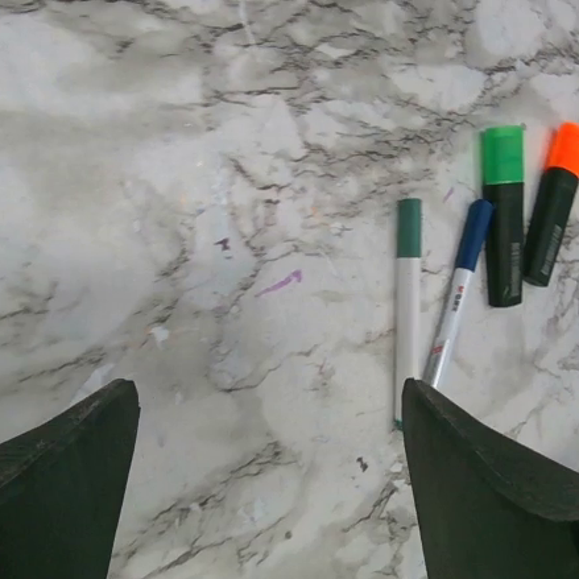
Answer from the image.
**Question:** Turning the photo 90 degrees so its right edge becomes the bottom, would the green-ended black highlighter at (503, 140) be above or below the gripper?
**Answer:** Below

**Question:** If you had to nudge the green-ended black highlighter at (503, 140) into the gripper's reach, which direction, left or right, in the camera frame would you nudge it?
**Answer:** Left

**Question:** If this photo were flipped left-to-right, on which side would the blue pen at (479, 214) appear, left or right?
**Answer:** Left

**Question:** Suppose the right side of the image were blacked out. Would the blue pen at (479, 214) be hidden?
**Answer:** Yes

